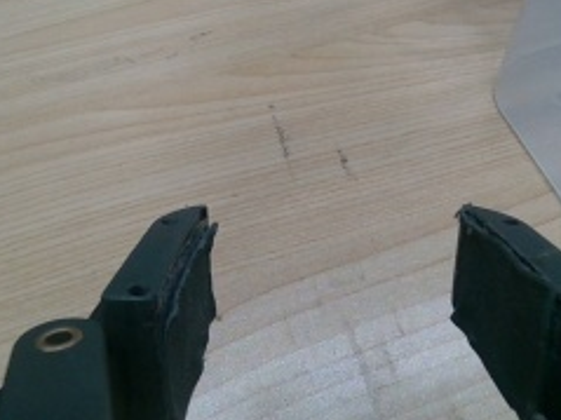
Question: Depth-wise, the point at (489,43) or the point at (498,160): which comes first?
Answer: It looks like the point at (498,160) is nearer.

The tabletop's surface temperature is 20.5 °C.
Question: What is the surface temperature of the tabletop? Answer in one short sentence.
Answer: The tabletop's surface temperature is 20.5 °C.

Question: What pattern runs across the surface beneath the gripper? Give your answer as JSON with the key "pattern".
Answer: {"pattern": "wood grain"}

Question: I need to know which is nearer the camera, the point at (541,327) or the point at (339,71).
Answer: That's the point at (541,327).

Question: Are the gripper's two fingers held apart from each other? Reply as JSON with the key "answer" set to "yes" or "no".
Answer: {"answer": "yes"}

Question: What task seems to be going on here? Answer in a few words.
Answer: Holding an open, empty gripper over a table

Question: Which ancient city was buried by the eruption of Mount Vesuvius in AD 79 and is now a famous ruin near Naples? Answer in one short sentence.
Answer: The city was Pompeii.

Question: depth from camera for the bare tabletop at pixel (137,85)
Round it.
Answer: 23 centimetres or so.

